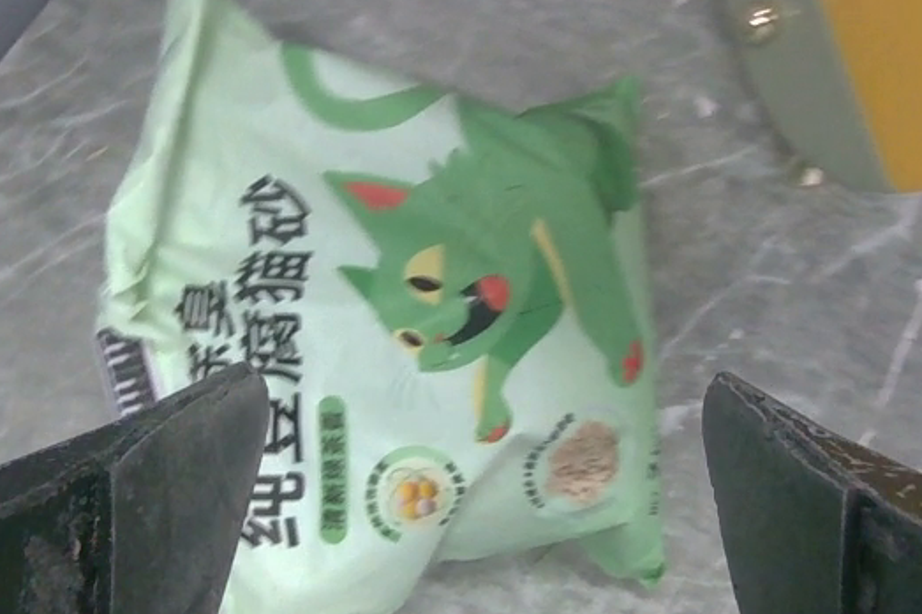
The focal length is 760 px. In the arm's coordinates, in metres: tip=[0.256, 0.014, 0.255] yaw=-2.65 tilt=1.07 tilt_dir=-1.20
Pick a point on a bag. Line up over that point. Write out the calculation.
Bag: at (374, 233)
Spot straight below the gripper: (411, 398)
Offset right in the image ≈ -0.017 m
Offset up in the image ≈ 0.065 m
Image right, in the arm's axes = (cos(yaw), sin(yaw)) = (cos(-2.65), sin(-2.65)) = (-0.882, -0.472)
Image up, in the arm's axes = (-sin(yaw), cos(yaw)) = (0.472, -0.882)
Move = offset right · image right + offset up · image up = -0.017 · (-0.882, -0.472) + 0.065 · (0.472, -0.882) = (0.046, -0.049) m
New position = tip + move = (0.256, 0.014) + (0.046, -0.049) = (0.302, -0.035) m
Length of the move = √(0.046² + (-0.049)²) = 0.067 m
Already lined up (within 0.02 m)? 0.067 ≥ 0.02, so no
